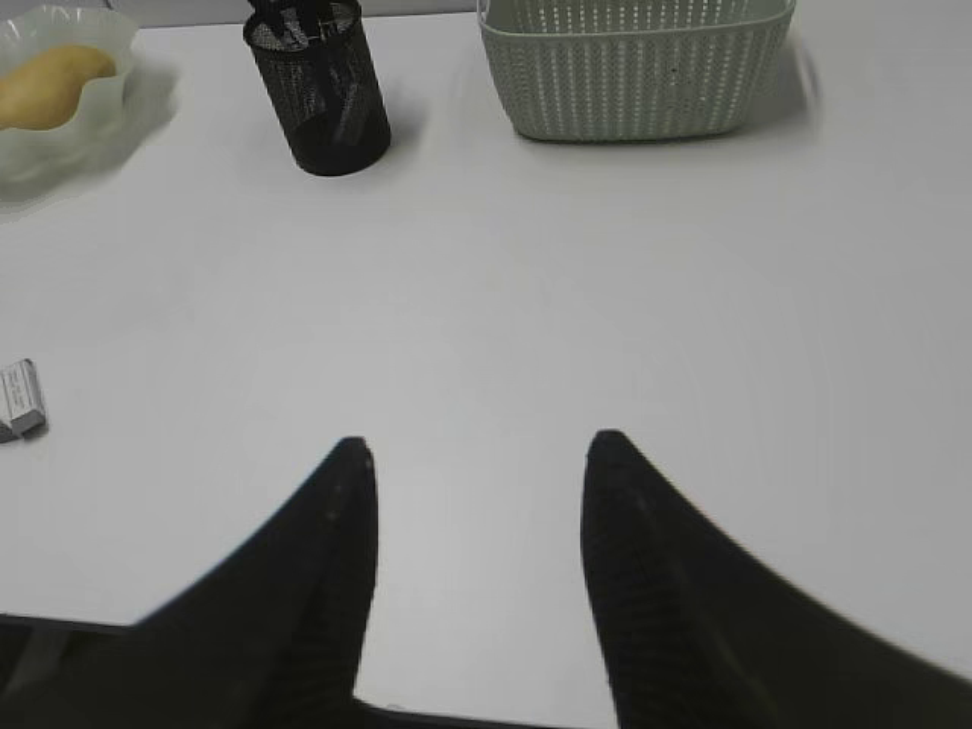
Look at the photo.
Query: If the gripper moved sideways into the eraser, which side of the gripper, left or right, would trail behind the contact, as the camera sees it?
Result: right
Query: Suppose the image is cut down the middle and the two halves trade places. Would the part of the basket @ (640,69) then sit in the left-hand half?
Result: yes
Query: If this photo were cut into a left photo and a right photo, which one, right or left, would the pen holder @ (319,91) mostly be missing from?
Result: right
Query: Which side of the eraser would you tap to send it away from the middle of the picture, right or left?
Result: right
